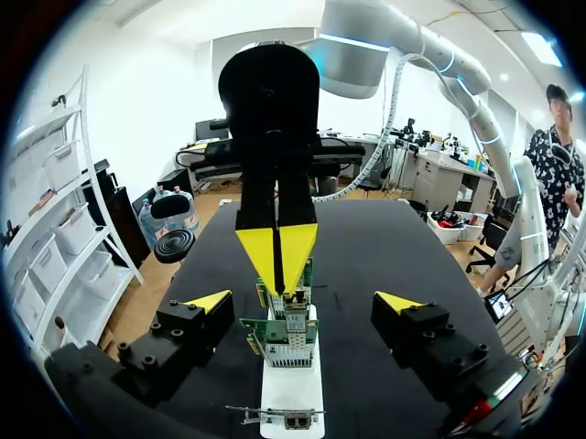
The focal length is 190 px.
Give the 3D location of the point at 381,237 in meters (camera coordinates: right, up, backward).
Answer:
(0.211, -0.036, -0.481)

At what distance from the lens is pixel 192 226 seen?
1754 millimetres

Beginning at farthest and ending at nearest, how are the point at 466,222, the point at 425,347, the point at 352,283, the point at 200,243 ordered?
the point at 466,222 → the point at 200,243 → the point at 352,283 → the point at 425,347

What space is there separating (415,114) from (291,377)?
3393mm

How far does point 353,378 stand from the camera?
0.200 metres

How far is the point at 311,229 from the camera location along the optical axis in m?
0.104

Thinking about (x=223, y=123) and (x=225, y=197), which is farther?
(x=225, y=197)

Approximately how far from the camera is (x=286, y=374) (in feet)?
0.664

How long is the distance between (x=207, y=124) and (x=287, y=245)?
3.292 meters

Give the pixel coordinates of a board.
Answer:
(286, 419)

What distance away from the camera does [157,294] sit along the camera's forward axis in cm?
111.8

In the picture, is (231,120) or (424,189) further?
(424,189)

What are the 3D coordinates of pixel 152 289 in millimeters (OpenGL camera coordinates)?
(-1209, -533, -1143)

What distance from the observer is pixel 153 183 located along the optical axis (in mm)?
1844

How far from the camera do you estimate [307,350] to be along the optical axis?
6.72 inches

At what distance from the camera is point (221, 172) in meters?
0.142

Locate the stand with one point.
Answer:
(291,391)

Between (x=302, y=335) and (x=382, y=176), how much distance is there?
182.4 cm

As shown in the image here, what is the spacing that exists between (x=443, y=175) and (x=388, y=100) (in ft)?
5.490
